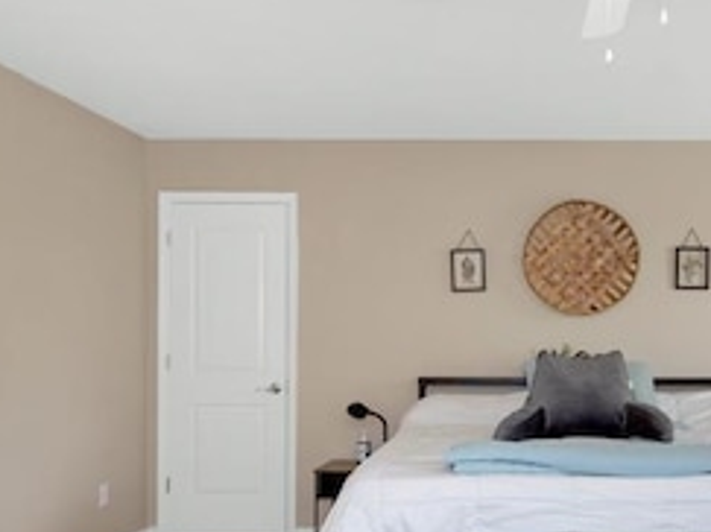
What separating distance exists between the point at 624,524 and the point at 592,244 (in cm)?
244

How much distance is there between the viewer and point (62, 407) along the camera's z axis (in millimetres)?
4471

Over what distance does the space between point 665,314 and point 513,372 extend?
98 centimetres

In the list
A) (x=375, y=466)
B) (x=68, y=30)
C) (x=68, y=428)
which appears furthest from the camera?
(x=68, y=428)

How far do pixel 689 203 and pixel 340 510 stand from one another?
120 inches

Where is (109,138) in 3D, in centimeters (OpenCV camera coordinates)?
(-128, -68, 506)

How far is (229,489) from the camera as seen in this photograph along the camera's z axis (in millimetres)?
5113

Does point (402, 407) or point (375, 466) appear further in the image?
point (402, 407)

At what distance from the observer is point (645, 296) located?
468cm

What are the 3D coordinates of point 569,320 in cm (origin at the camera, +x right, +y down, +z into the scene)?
(129, 32, 476)

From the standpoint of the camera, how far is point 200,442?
5.19 meters

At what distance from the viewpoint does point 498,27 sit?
327 cm

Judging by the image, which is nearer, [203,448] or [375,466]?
[375,466]

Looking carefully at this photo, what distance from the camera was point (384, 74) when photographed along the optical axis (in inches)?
155

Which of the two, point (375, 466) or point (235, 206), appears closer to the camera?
point (375, 466)

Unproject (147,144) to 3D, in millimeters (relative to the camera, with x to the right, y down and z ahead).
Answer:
(-1167, -701, 5424)

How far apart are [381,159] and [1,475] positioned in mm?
2580

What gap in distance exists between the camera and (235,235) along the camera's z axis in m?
5.25

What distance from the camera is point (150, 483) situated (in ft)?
17.2

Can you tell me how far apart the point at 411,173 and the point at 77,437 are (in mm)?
2314

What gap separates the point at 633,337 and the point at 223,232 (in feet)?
8.33

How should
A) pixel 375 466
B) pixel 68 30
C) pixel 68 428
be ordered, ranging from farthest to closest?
pixel 68 428 → pixel 68 30 → pixel 375 466

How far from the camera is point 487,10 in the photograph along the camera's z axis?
3.12 meters
